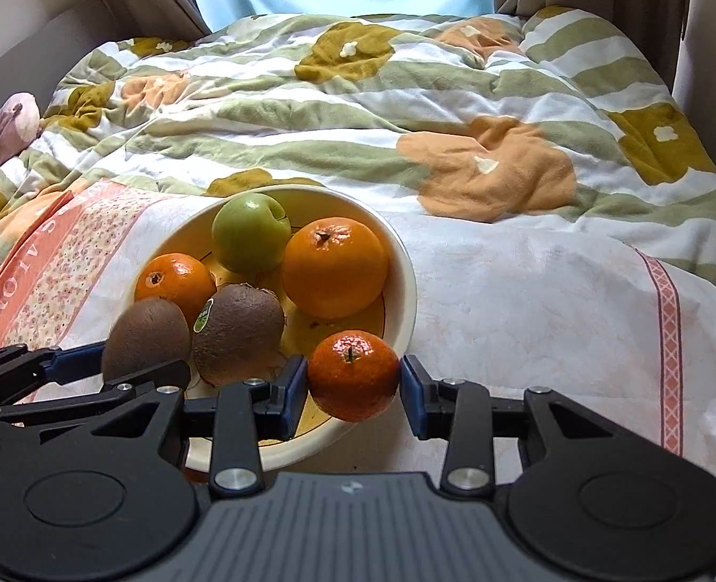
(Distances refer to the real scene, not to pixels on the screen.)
Query: How far does the spot at pixel (x=569, y=129) sit from the spot at pixel (x=123, y=130)?
Result: About 108.0 centimetres.
Query: closest to cam between the spot at pixel (x=662, y=266) and the spot at pixel (x=612, y=44)?
Result: The spot at pixel (x=662, y=266).
Query: How much further from the camera does the spot at pixel (x=123, y=130) appear to be than the spot at pixel (x=569, y=129)?
Result: About 34.9 centimetres.
Query: Find the depth of the spot at pixel (x=619, y=318).
Result: About 21.5 centimetres.
